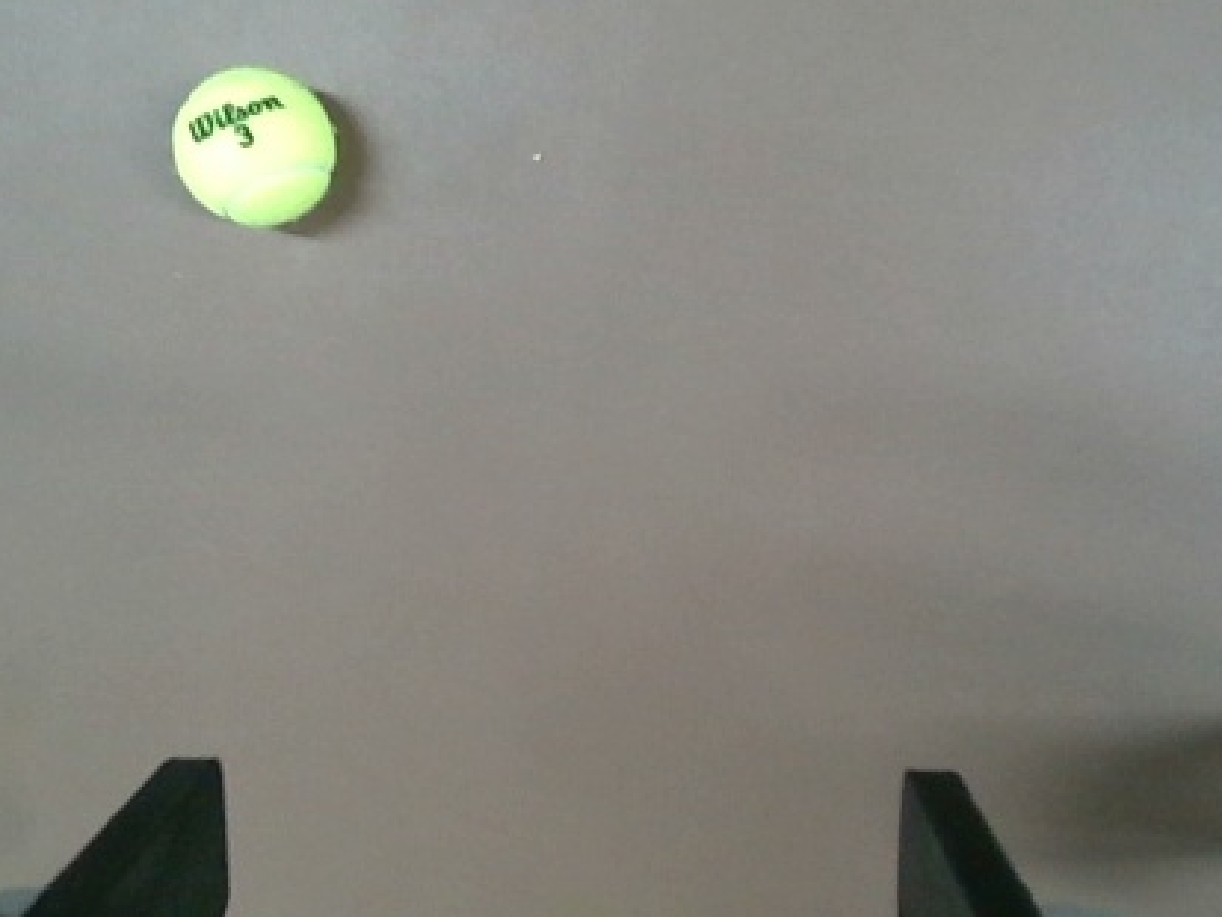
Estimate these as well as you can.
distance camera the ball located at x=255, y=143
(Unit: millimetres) 483mm
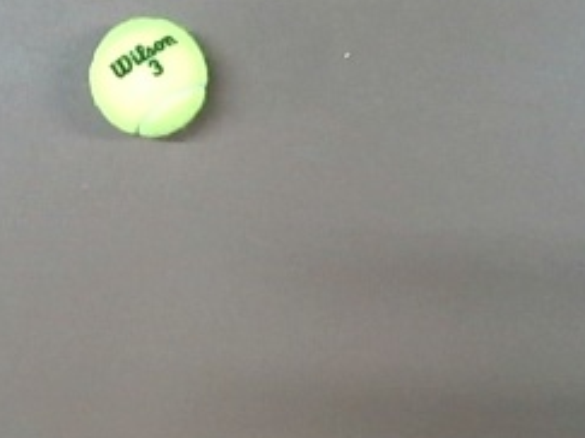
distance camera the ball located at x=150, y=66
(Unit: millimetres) 525mm
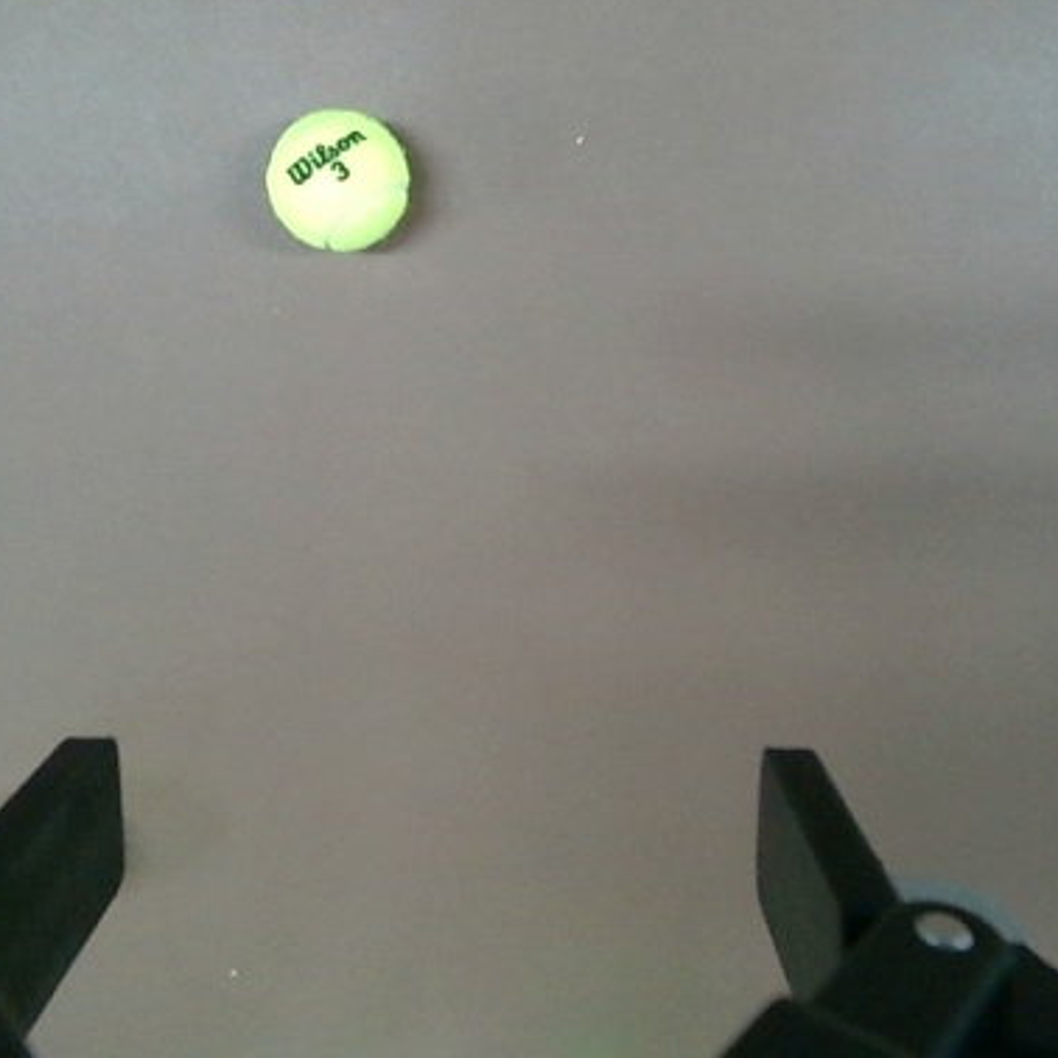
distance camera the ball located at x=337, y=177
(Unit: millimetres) 509mm
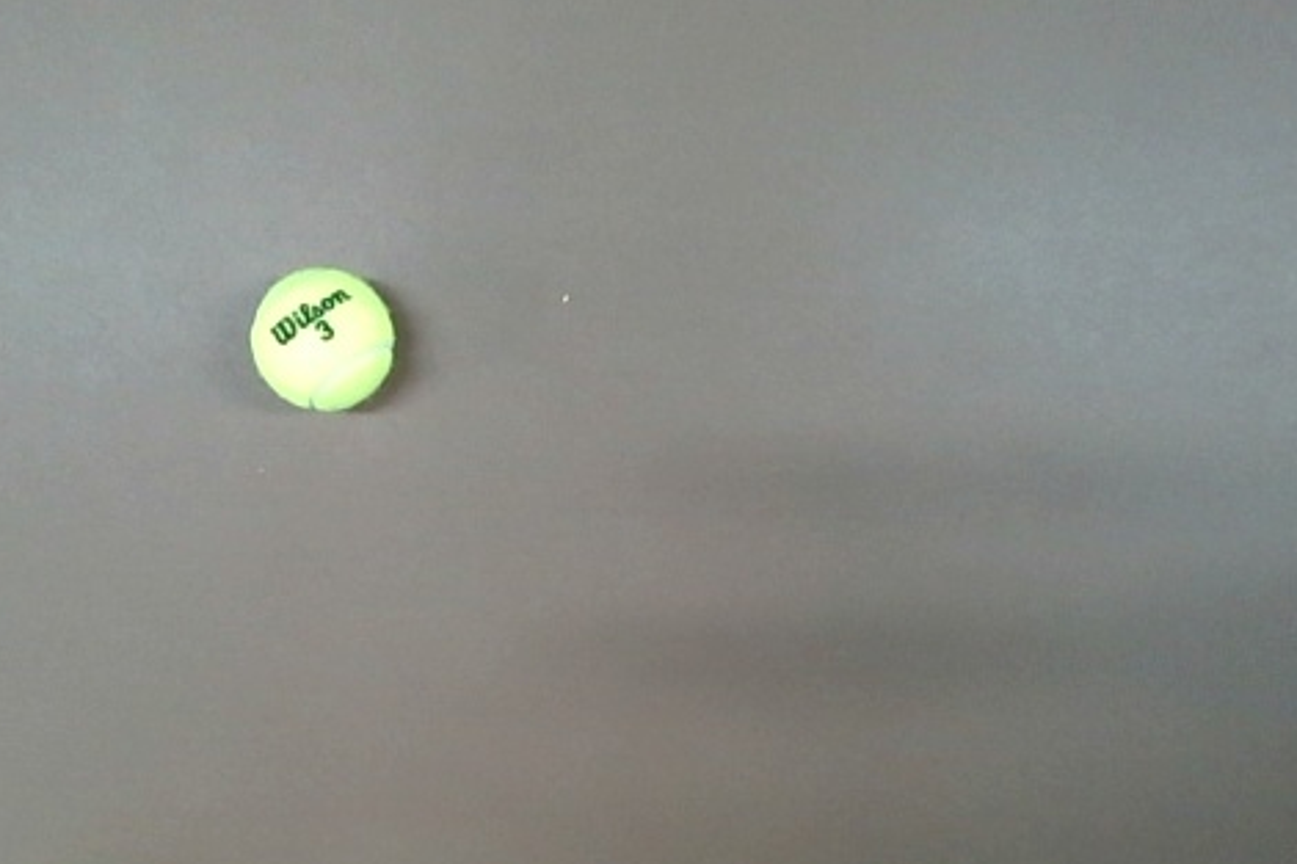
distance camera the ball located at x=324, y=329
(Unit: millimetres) 499mm
